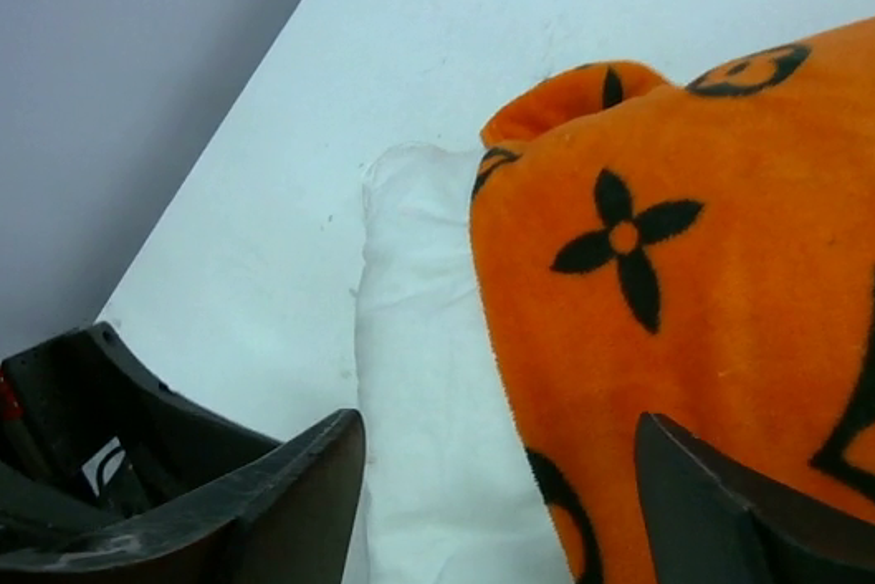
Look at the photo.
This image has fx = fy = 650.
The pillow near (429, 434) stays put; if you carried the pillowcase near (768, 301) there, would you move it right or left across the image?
left
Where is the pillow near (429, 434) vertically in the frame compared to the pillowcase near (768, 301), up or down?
down
